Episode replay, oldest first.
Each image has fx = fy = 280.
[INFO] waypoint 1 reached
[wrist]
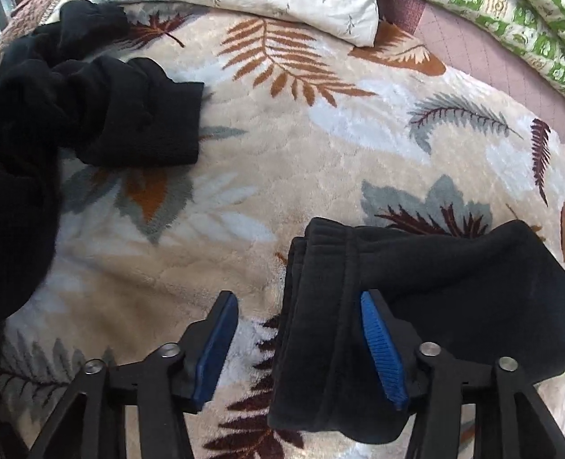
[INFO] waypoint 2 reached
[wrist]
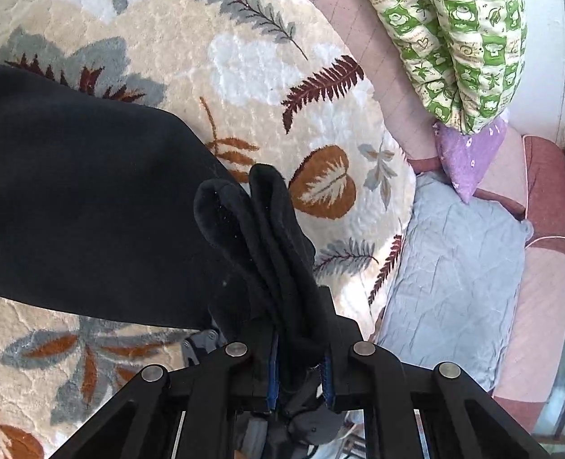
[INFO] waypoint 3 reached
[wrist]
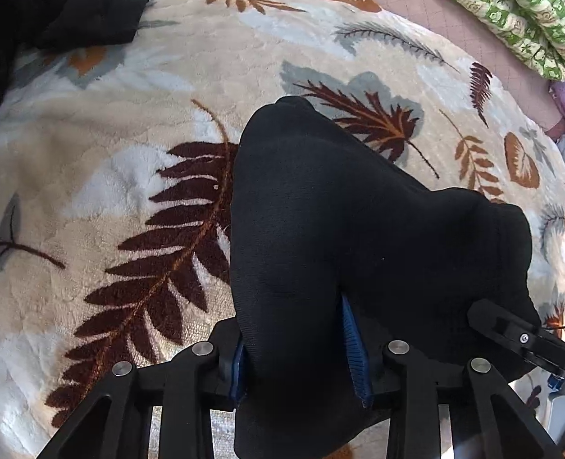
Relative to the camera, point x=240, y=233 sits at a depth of 10.5 centimetres.
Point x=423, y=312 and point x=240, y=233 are 9.6 centimetres apart.
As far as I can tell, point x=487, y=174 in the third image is 25.7 centimetres from the camera.
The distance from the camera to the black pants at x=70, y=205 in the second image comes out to 13.1 centimetres.
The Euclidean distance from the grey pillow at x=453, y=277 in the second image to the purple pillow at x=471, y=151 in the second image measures 31.5 centimetres.
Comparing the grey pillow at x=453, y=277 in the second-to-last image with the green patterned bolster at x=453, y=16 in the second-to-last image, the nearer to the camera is the green patterned bolster.
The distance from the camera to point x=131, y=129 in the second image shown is 15.7 centimetres.
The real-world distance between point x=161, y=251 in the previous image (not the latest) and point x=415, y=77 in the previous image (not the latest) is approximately 43.2 centimetres.
